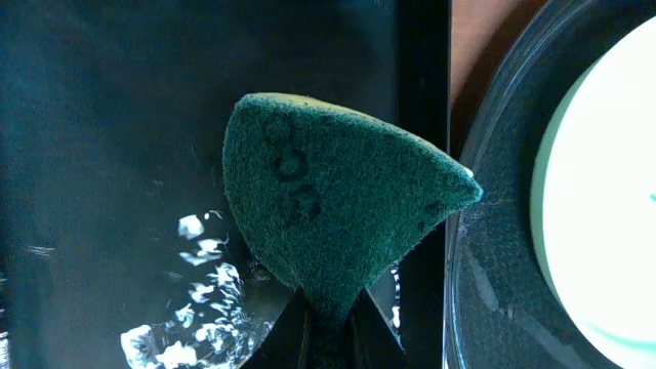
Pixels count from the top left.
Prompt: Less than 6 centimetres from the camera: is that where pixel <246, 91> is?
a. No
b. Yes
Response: a.

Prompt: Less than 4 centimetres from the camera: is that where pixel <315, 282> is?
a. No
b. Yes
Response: a.

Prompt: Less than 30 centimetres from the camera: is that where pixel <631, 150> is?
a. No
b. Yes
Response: b.

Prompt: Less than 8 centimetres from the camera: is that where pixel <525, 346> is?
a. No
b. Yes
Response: a.

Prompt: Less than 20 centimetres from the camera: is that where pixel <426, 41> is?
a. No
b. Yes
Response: b.

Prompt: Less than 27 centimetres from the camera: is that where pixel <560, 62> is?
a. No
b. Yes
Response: b.

